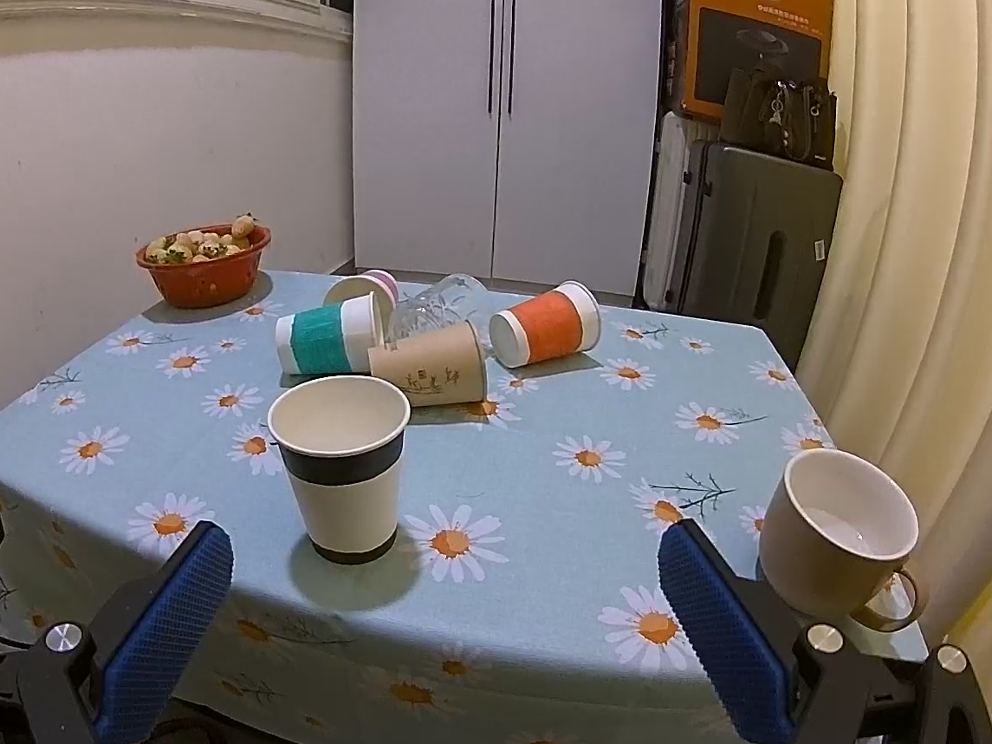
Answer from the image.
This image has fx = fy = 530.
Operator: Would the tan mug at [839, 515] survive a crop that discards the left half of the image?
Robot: yes
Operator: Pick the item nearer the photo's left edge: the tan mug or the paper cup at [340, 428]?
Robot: the paper cup
